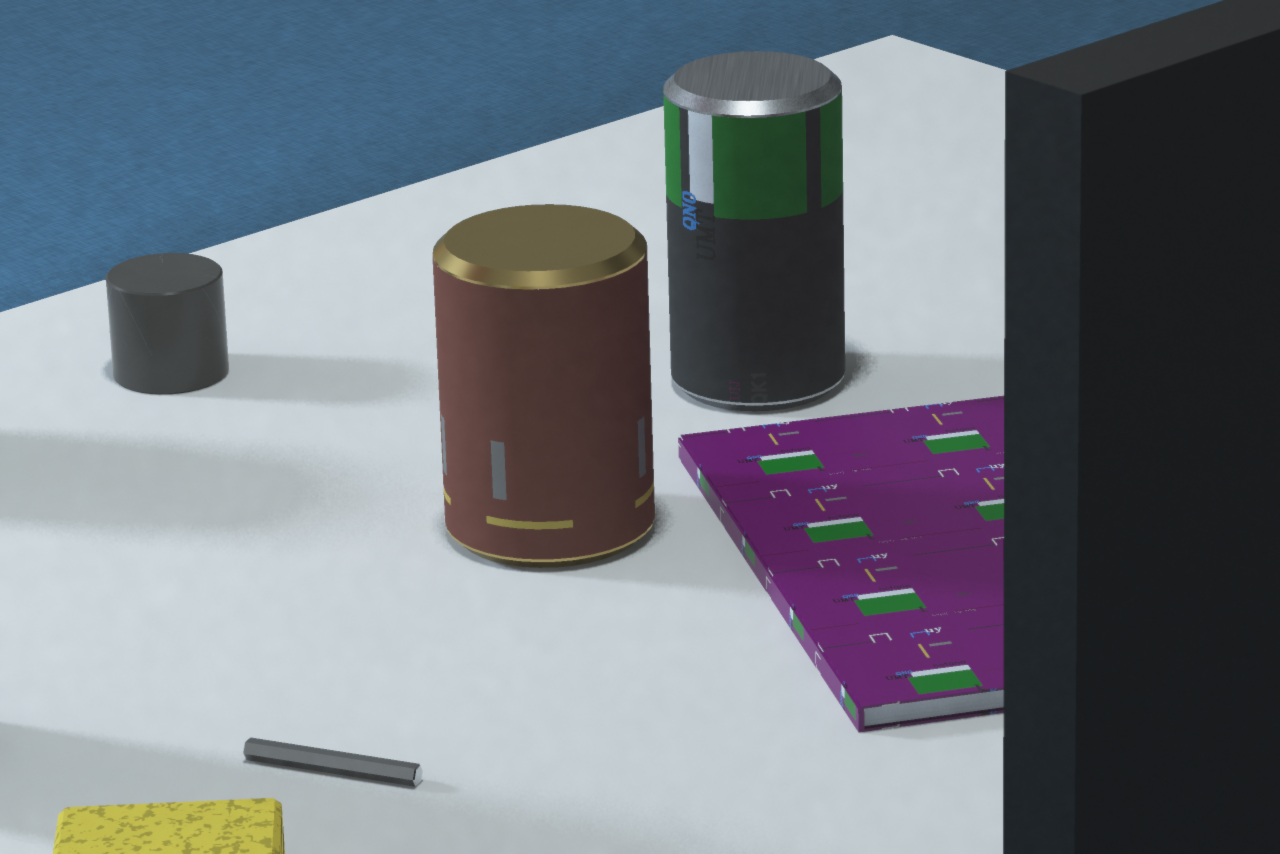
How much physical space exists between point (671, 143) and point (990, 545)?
216mm

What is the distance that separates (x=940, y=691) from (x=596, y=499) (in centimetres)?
16.7

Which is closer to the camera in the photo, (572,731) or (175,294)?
(572,731)

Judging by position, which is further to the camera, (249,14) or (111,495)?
(249,14)

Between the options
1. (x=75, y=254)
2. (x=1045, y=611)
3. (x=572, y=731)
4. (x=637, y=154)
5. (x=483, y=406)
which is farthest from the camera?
(x=75, y=254)

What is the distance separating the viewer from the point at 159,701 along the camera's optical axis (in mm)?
1540

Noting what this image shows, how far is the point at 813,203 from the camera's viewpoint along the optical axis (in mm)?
1726

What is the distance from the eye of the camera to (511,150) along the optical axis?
3.89 metres

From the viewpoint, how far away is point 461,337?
160.4 cm

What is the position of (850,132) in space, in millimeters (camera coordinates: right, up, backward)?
(91, 128, -2042)

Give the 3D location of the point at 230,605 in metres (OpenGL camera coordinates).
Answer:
(-0.140, -0.061, -1.608)

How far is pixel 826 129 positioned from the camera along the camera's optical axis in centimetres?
172.1

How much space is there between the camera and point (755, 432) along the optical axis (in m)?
1.71

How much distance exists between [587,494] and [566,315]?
0.220 ft

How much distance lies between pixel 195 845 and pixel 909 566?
32.0 cm

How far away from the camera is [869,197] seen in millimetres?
1966

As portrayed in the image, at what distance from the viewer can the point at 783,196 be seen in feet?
5.64

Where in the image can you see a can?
(755, 229)
